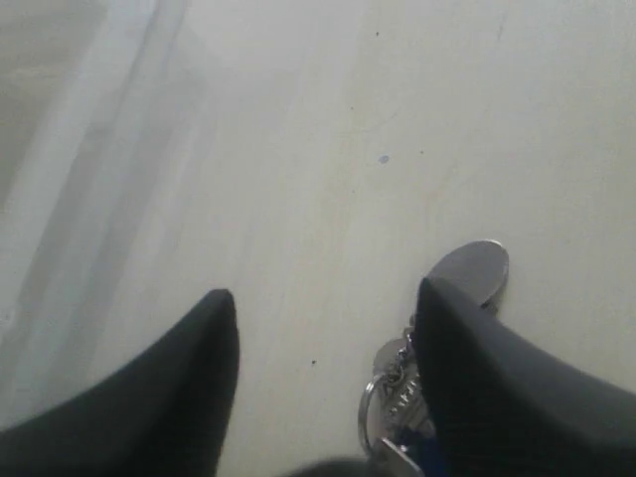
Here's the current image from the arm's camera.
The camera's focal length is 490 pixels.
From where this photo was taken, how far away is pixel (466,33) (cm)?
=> Around 24.6cm.
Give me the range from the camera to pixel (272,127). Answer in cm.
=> Around 29.0cm.
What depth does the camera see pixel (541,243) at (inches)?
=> Around 7.5in.
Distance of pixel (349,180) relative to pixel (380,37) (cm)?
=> Around 8.9cm.
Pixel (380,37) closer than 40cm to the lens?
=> Yep.
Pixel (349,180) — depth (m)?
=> Around 0.248m.
